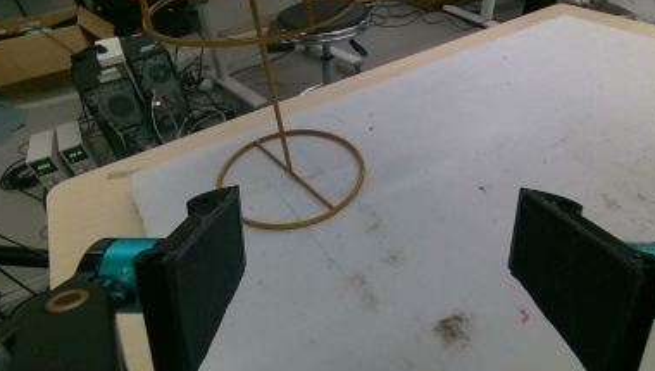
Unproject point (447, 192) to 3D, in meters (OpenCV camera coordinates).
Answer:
(0.121, 0.007, 0.374)

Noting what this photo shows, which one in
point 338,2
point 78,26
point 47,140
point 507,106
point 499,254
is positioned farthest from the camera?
point 78,26

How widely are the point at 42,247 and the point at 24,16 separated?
2.051m

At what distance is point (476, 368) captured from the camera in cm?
24.7

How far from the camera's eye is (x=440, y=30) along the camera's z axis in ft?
7.976

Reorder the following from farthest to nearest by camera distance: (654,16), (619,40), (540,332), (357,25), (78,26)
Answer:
(78,26), (654,16), (357,25), (619,40), (540,332)

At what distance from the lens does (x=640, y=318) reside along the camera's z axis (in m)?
0.061

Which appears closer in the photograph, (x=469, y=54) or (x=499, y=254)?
(x=499, y=254)

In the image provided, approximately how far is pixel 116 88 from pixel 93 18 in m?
1.356

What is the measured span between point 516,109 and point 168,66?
148.6 cm

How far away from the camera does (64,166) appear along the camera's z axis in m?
1.478

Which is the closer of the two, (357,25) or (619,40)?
(619,40)

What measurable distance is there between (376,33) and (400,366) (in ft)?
8.178

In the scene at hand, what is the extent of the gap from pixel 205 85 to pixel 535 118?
1837mm

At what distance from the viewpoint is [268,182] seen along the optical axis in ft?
1.348

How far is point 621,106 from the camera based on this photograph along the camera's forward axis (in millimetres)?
457

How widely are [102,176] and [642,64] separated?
765mm

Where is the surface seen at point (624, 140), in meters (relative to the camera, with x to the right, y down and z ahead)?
(0.336, -0.051, 0.408)

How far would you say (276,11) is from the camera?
1.990m

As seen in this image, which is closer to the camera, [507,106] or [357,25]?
[507,106]

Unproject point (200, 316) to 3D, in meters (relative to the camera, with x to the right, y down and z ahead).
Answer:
(-0.025, 0.026, 0.073)

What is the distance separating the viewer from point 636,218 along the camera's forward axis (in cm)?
32.6

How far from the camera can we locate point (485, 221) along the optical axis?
13.43 inches
